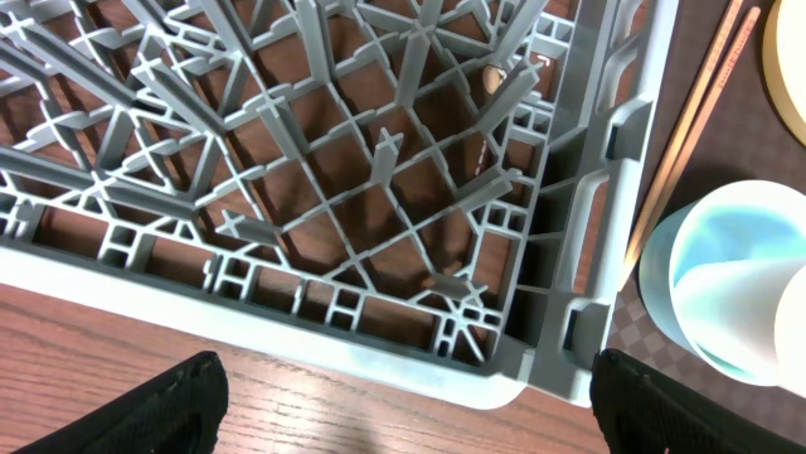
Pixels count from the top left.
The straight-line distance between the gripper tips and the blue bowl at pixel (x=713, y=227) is 11.2 in.
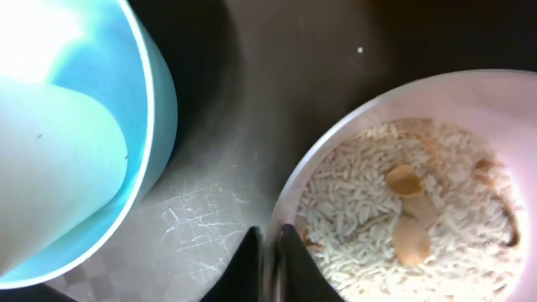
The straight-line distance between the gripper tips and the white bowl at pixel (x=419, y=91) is 3.2 in.
